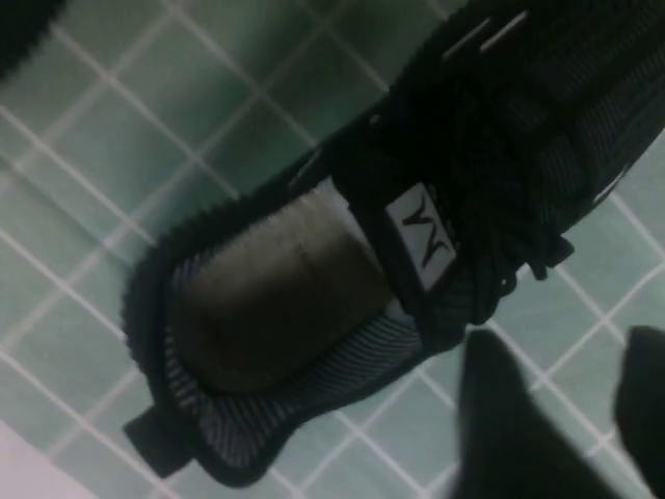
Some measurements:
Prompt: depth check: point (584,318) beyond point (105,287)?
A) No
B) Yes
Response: B

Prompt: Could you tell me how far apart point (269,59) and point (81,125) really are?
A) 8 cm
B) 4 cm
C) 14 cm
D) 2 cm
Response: A

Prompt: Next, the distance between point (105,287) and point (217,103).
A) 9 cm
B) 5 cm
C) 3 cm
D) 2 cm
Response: A

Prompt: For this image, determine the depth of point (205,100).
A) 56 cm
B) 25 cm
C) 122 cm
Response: B

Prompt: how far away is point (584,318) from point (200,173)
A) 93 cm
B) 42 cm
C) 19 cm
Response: C

